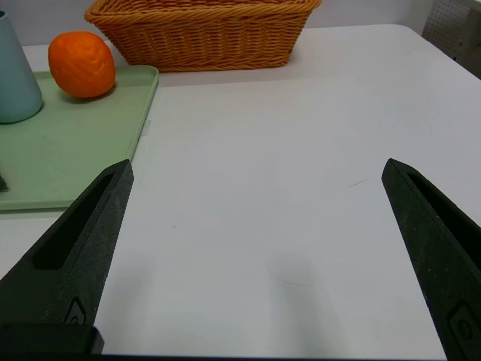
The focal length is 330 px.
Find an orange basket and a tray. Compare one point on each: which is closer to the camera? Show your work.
Orange basket: pixel (203, 32), depth ≈ 40.5 cm
Tray: pixel (69, 141), depth ≈ 33.7 cm
Comparison: 33.7 < 40.5
Closer to the camera: tray
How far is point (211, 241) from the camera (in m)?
0.236
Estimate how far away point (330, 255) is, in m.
0.221
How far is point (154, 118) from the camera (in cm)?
36.3
